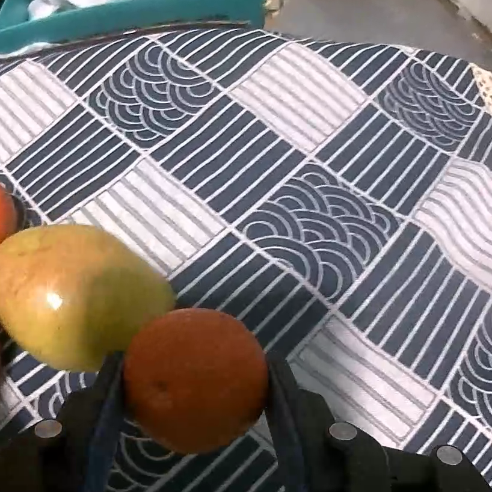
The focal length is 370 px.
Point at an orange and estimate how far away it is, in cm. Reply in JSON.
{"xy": [195, 368], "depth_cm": 9.4}
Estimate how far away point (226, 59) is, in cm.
24.0
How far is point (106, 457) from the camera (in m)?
0.079
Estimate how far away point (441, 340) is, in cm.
16.3
